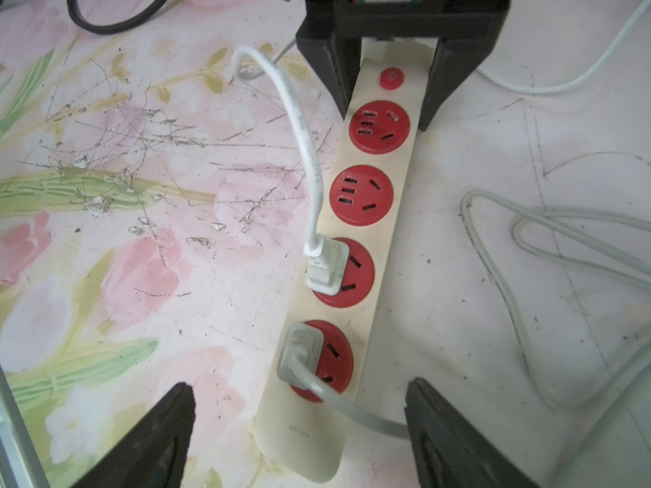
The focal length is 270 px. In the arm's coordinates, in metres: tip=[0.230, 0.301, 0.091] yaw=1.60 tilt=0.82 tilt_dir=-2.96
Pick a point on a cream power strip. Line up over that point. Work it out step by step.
Cream power strip: pixel (312, 439)
Going straight down, the gripper lands at: (305, 388)
Gap right in the picture ≈ -0.002 m
Gap up in the picture ≈ -0.025 m
Picture right, in the arm's axes = (cos(yaw), sin(yaw)) = (cos(1.60), sin(1.60)) = (-0.029, 1.000)
Picture up, in the arm's axes = (-sin(yaw), cos(yaw)) = (-1.000, -0.029)
Move = gap right × picture right + gap up × picture up = -0.002 × (-0.029, 1.000) + (-0.025) × (-1.000, -0.029) = (0.025, -0.001) m
Target = tip + move = (0.230, 0.301) + (0.025, -0.001) = (0.255, 0.300) m
Length of the move = √(0.025² + (-0.001)²) = 0.025 m
Already lined up (within 0.02 m)? 0.025 ≥ 0.02, so no
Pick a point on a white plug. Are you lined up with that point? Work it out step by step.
White plug: pixel (326, 268)
Going straight down, the gripper lands at: (305, 388)
Gap right in the picture ≈ 0.009 m
Gap up in the picture ≈ 0.047 m
Picture right, in the arm's axes = (cos(yaw), sin(yaw)) = (cos(1.60), sin(1.60)) = (-0.029, 1.000)
Picture up, in the arm's axes = (-sin(yaw), cos(yaw)) = (-1.000, -0.029)
Move = gap right × picture right + gap up × picture up = 0.009 × (-0.029, 1.000) + 0.047 × (-1.000, -0.029) = (-0.047, 0.008) m
Target = tip + move = (0.230, 0.301) + (-0.047, 0.008) = (0.183, 0.309) m
Length of the move = √((-0.047)² + 0.008²) = 0.048 m
Lined up (within 0.02 m)? 0.048 ≥ 0.02, so no
